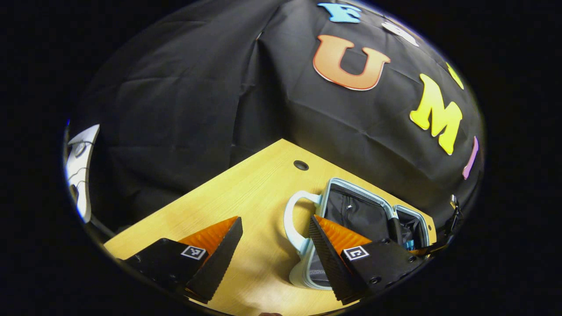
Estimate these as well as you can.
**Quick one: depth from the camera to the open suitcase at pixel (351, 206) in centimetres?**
28.4

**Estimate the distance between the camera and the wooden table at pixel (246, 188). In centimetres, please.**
27.2

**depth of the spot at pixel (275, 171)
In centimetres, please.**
36.0

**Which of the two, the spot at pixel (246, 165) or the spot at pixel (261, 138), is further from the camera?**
spot at pixel (261, 138)

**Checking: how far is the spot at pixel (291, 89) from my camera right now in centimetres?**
50.7

